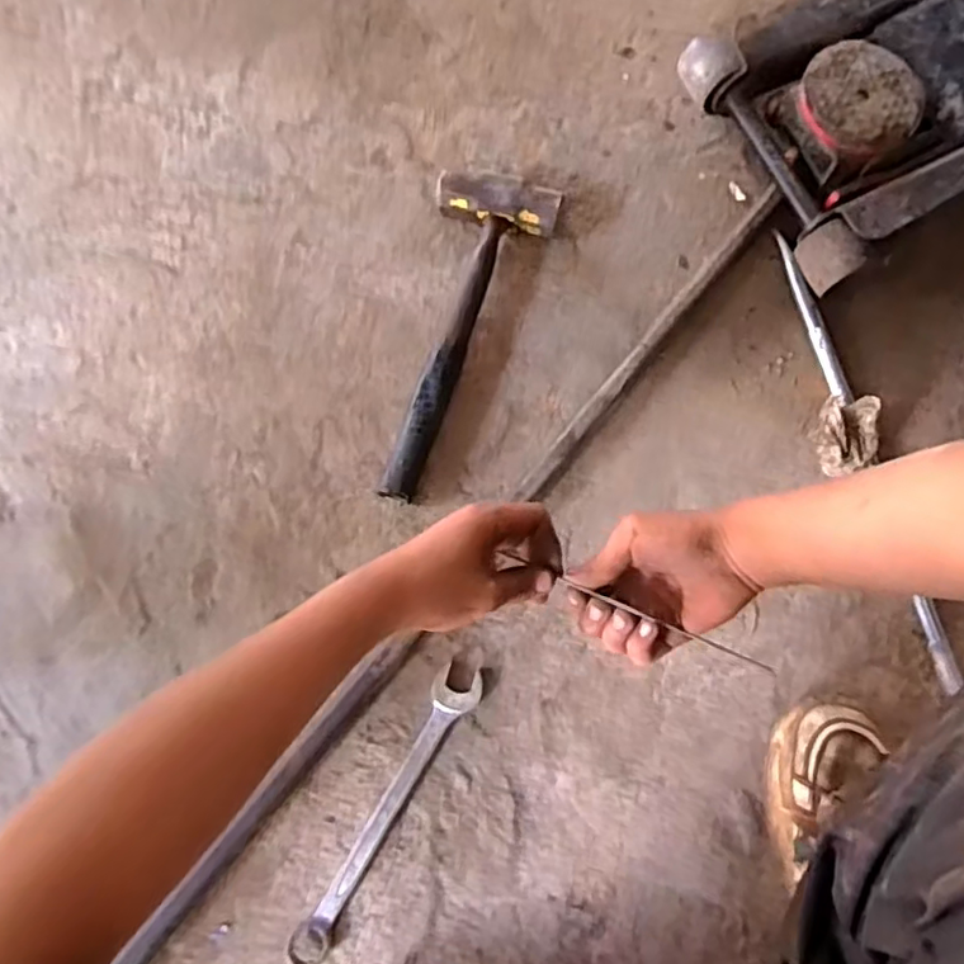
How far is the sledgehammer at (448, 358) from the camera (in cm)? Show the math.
Opposite edges: (476, 174), (410, 502)
Physical span across the line of sight ≈ 29.3 cm
Span in the image = sqrt((476 - 410)^2 + (502 - 174)^2) = 335 px
Focal length ≈ 750 px
Depth = focal length * physical span / span in the image = 750 * 29.3 / 335 = 65.6 cm
